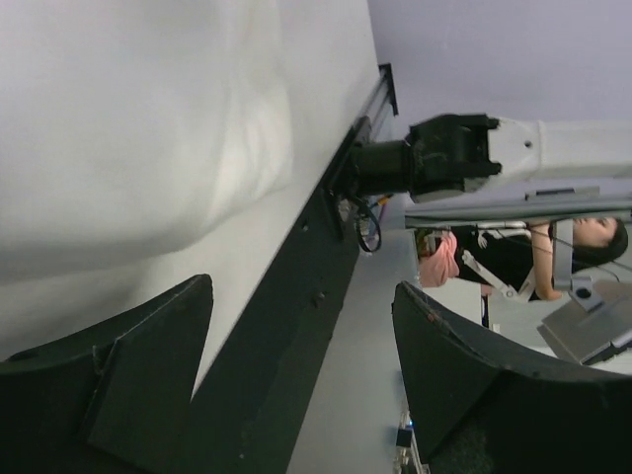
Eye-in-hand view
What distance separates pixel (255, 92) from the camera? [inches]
8.7

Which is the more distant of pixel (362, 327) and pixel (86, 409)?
pixel (362, 327)

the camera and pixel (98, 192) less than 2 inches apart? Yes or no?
No.

